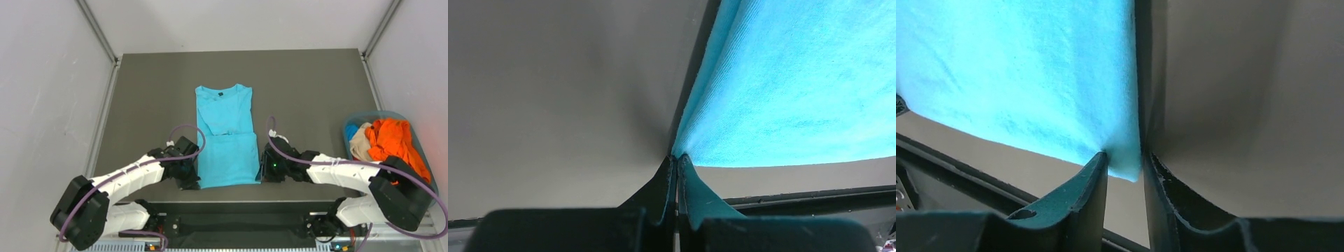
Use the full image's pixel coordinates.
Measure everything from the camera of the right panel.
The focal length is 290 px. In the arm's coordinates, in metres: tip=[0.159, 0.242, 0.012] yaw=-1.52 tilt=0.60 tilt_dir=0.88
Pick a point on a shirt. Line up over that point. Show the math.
Shirt: pixel (1022, 41)
Spot straight below the gripper: (1125, 157)
Error right in the picture ≈ -0.054 m
Error up in the picture ≈ 0.054 m
Picture right, in the arm's axes = (cos(yaw), sin(yaw)) = (cos(-1.52), sin(-1.52)) = (0.051, -0.999)
Picture up, in the arm's axes = (-sin(yaw), cos(yaw)) = (0.999, 0.051)
Move = error right × picture right + error up × picture up = -0.054 × (0.051, -0.999) + 0.054 × (0.999, 0.051) = (0.051, 0.057) m
Goal = tip + move = (0.159, 0.242) + (0.051, 0.057) = (0.210, 0.299) m
Length of the move = √(0.051² + 0.057²) = 0.076 m
Already lined up (within 0.02 m)? 0.076 ≥ 0.02, so no
